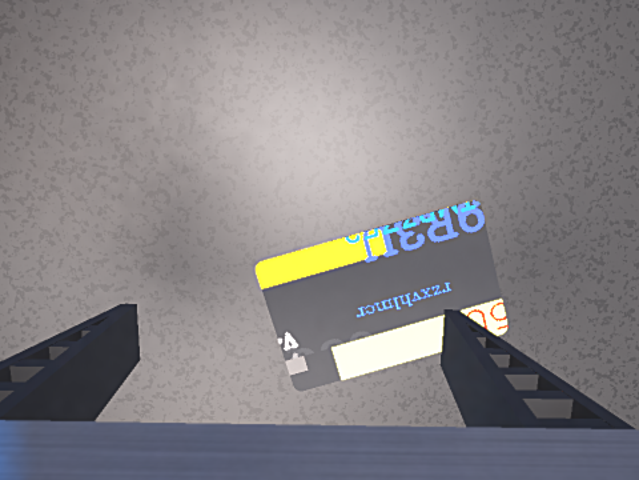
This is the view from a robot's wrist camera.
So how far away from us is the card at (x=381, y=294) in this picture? Approximately 19.6 cm.
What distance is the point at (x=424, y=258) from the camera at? Approximately 19.4 cm.
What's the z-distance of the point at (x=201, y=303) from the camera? Approximately 19.6 cm.
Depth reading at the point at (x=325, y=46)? Approximately 17.8 cm.
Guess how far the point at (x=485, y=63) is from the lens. Approximately 18.0 cm.
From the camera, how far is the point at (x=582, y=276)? Approximately 19.8 cm.
